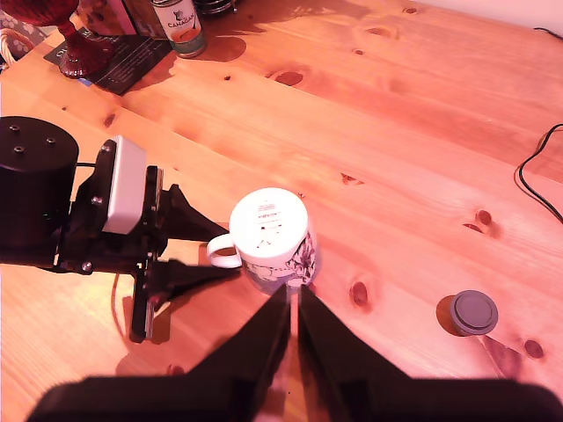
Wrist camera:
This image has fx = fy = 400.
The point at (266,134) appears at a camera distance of 51.0 cm.
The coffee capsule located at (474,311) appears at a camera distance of 32.6 cm.
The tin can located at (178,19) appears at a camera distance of 56.9 cm.
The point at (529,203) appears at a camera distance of 40.6 cm.
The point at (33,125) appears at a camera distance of 27.5 cm.
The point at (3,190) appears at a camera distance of 24.4 cm.
